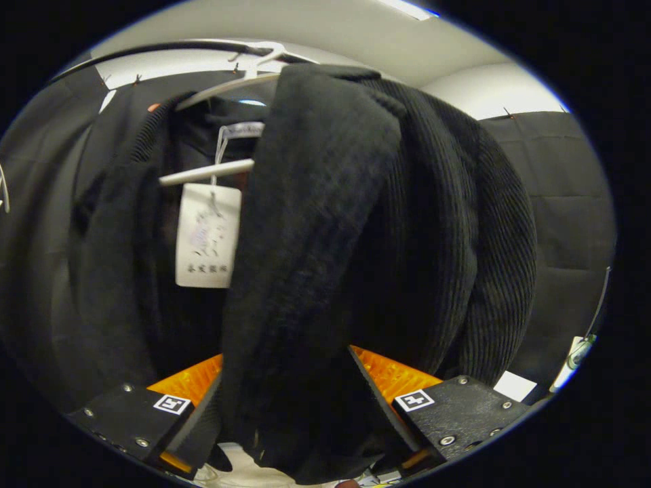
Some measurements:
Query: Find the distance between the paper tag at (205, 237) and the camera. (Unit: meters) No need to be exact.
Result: 0.16
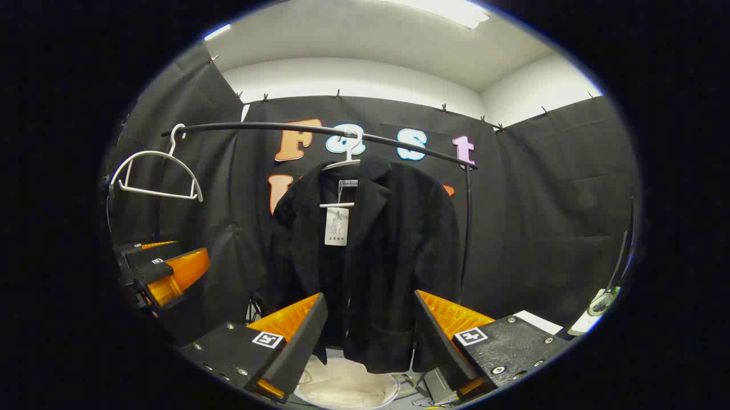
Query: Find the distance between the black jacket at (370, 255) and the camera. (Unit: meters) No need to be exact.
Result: 0.35
